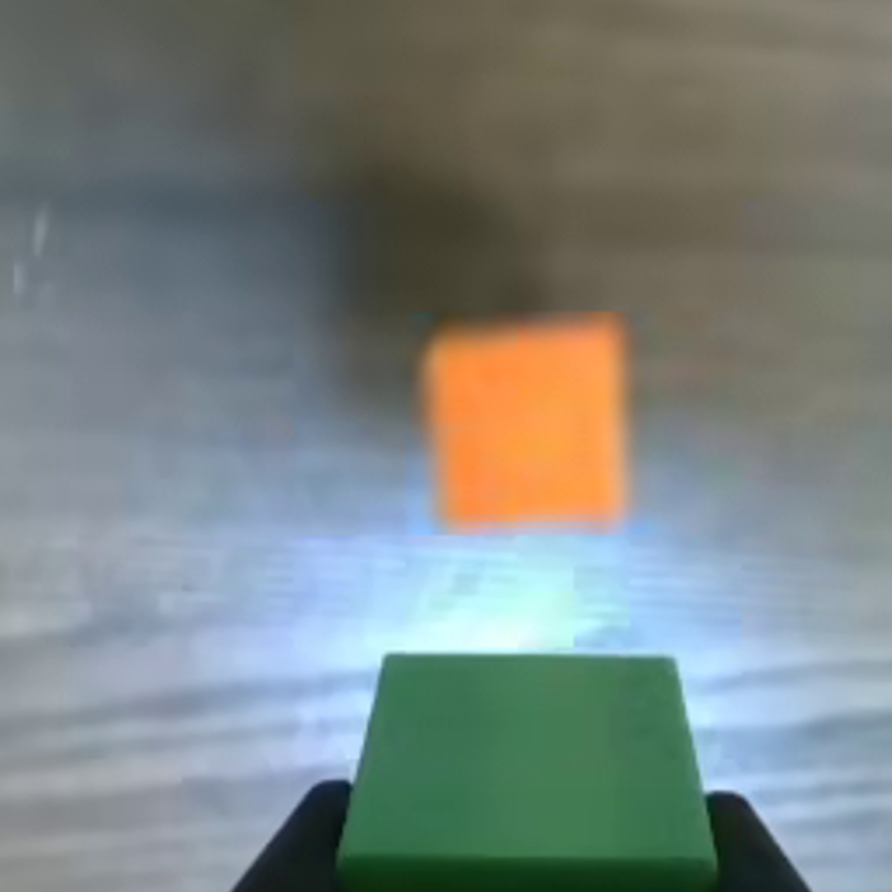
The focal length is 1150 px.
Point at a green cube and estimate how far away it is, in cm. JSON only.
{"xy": [529, 872], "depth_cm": 8.0}
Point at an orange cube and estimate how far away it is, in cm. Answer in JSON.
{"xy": [529, 376], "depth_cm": 16.9}
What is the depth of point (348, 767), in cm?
25.2
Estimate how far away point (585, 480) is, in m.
0.173
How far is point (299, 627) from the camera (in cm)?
24.6
